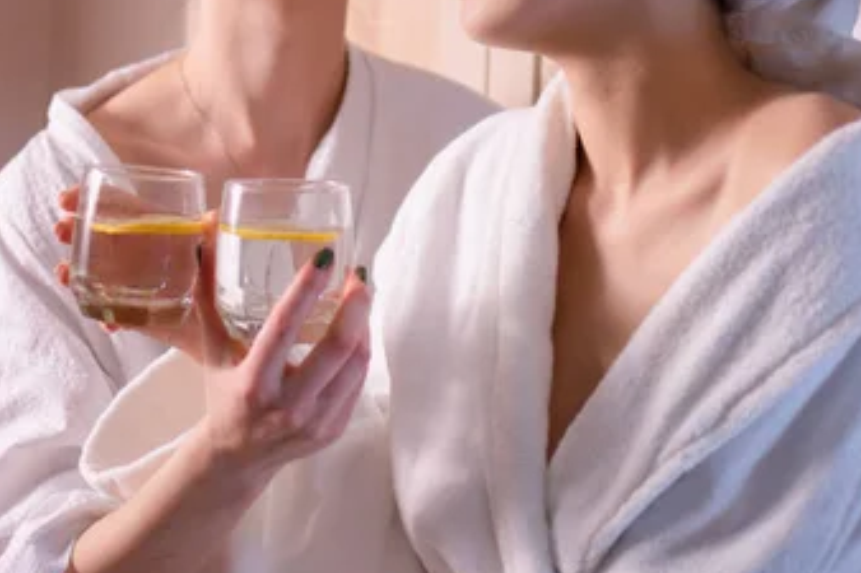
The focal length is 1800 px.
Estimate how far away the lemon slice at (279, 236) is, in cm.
124.1
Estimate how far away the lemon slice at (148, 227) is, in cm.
126.4
